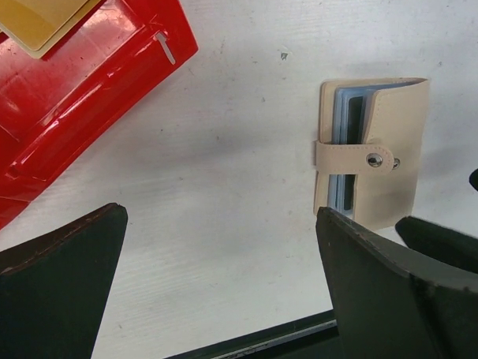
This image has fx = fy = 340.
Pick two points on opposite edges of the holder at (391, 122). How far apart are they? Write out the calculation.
True span ~ 8.3 cm
Edges: (314, 146), (420, 156)
Span in pixels = sqrt((420 - 314)**2 + (156 - 146)**2) = 106 px
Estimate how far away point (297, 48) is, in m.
0.226
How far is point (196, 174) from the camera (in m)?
0.233
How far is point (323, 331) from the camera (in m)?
0.317
